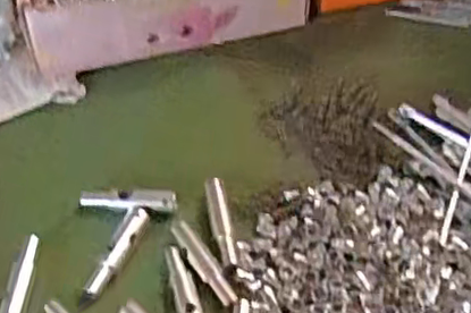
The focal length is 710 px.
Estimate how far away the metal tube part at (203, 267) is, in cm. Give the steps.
Opposite edges: (173, 221), (234, 303)
Actual size ≈ 5.0 cm
Size in the image = √((234 - 173)² + (303 - 221)²) = 102 px
Distance from the camera = focal length × actual size / size in the image = 710 × 5.0 / 102 = 34.8 cm
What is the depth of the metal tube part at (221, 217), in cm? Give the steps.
Opposite edges: (212, 177), (229, 267)
Actual size ≈ 4.6 cm
Size in the image = √((229 - 212)² + (267 - 177)²) = 92 px
Distance from the camera = focal length × actual size / size in the image = 710 × 4.6 / 92 = 35.5 cm
